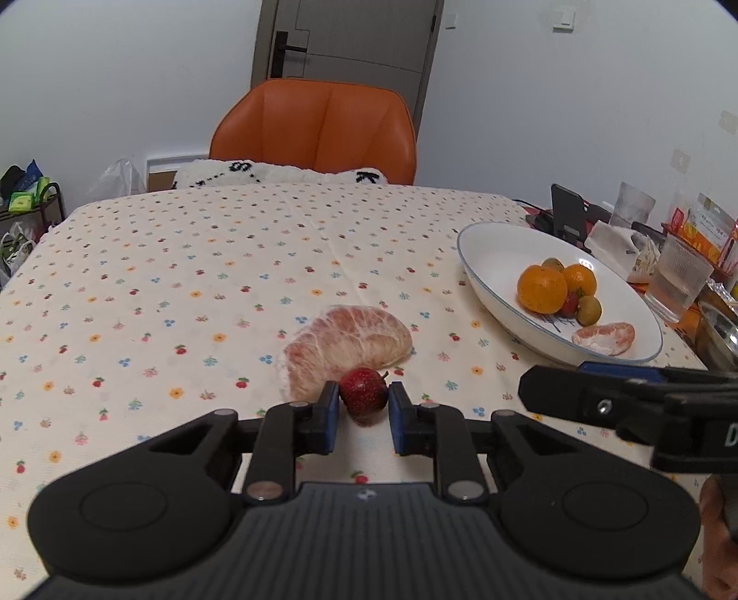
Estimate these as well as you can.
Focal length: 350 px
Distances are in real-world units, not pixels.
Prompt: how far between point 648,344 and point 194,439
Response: As the crow flies, point 648,344 to point 194,439 is 30.6 centimeters.

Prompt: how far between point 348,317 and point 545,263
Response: As the crow flies, point 348,317 to point 545,263 is 22.2 centimeters.

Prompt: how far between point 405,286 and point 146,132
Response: As the crow flies, point 405,286 to point 146,132 is 159.0 centimeters.

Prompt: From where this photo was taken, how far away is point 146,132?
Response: The depth of point 146,132 is 118.2 centimeters.

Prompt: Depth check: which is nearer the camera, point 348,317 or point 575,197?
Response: When point 348,317 and point 575,197 are compared by distance to the camera, the closer is point 348,317.

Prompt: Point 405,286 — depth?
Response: In this image, the depth of point 405,286 is roughly 27.3 centimeters.

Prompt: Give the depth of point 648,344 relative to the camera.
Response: The picture puts point 648,344 at a depth of 20.9 centimeters.

